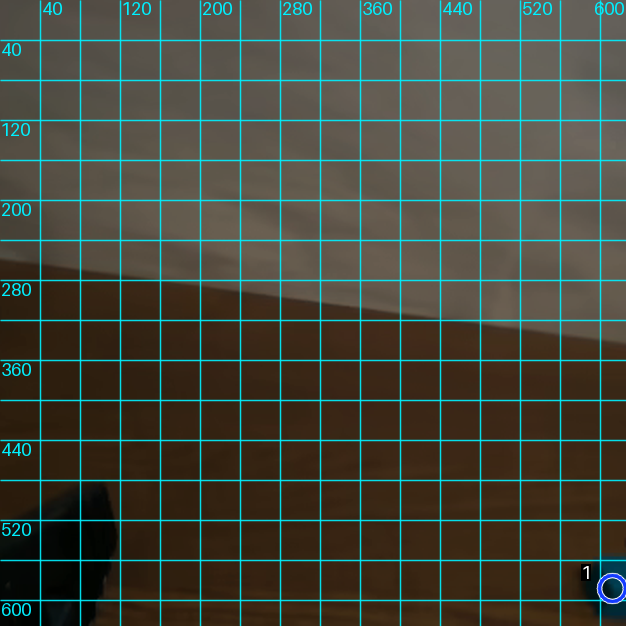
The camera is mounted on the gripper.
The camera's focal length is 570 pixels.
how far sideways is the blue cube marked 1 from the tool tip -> 5.8 in right
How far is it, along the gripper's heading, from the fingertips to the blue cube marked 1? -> About 7.1 in
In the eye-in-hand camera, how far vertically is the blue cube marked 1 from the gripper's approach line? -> 9.5 in down
